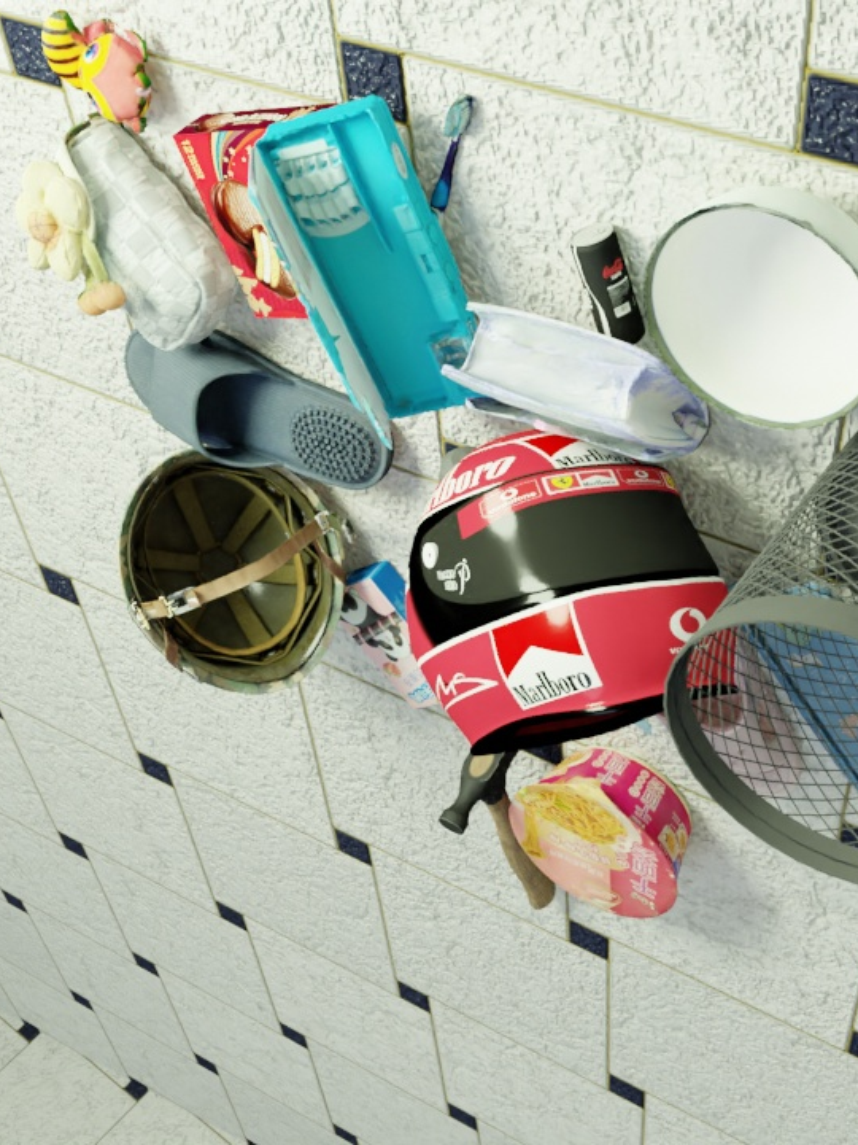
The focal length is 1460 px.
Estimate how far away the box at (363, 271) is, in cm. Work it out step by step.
Endpoints: (301, 115), (435, 412)
True size ≈ 22.2 cm
Apparent size = √((435 − 301)² + (412 − 115)²) = 326 px
Depth = focal length × true size ÷ apparent size = 1460 × 22.2 ÷ 326 = 99.4 cm
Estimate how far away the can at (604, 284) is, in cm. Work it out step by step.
Endpoints: (594, 225), (630, 343)
True size ≈ 8.2 cm
Apparent size = √((630 − 594)² + (343 − 225)²) = 123 px
Depth = focal length × true size ÷ apparent size = 1460 × 8.2 ÷ 123 = 97.3 cm
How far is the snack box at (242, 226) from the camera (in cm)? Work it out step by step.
Endpoints: (258, 109), (259, 317)
True size ≈ 15.4 cm
Apparent size = √((259 − 258)² + (317 − 109)²) = 208 px
Depth = focal length × true size ÷ apparent size = 1460 × 15.4 ÷ 208 = 108.1 cm
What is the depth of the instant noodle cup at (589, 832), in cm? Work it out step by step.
Endpoints: (511, 830), (692, 830)
True size ≈ 17.0 cm
Apparent size = 692 − 511 = 181 px
Depth = focal length × true size ÷ apparent size = 1460 × 17.0 ÷ 181 = 137.1 cm
